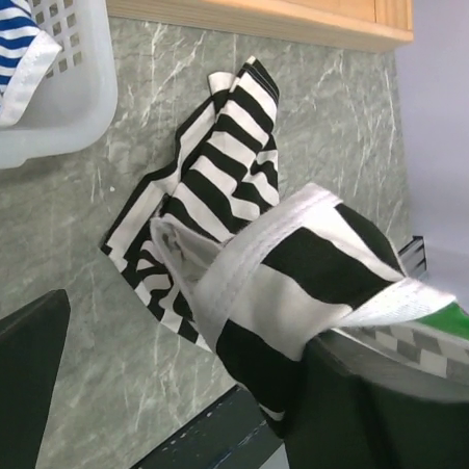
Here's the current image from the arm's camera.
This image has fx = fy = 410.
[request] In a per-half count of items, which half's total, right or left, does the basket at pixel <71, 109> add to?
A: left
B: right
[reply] A
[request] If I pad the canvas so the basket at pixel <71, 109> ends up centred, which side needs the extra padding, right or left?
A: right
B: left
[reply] B
